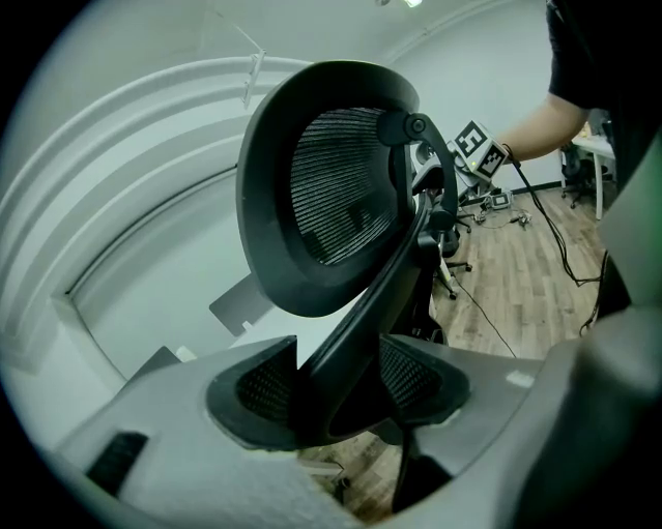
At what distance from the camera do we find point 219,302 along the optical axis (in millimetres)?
738

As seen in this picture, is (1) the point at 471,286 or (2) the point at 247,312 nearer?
(2) the point at 247,312

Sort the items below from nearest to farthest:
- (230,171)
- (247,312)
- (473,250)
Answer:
(247,312) → (230,171) → (473,250)

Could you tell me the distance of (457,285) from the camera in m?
1.15

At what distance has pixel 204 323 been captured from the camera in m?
0.88

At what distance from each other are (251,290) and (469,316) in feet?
4.87

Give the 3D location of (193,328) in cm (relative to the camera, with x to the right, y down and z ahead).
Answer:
(-95.1, 44.7, 83.2)

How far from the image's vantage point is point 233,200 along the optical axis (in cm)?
102.3

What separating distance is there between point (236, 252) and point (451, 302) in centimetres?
169.9

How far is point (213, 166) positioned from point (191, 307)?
101.3 cm

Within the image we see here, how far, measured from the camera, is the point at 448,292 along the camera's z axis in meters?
1.15

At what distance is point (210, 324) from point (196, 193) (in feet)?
3.11

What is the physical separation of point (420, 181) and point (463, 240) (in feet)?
6.19

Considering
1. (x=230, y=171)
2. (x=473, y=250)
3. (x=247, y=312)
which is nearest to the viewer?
(x=247, y=312)

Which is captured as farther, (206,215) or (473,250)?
(473,250)

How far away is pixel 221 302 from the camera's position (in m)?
0.74

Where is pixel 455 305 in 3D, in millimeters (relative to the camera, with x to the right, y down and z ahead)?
(973, 328, 1016)

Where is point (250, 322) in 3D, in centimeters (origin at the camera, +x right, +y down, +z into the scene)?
(-47.5, 34.3, 83.2)

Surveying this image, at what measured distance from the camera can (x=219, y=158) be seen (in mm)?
846

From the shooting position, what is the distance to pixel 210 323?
905 millimetres

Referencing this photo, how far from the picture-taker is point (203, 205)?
900 mm

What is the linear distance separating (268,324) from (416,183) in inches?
33.94
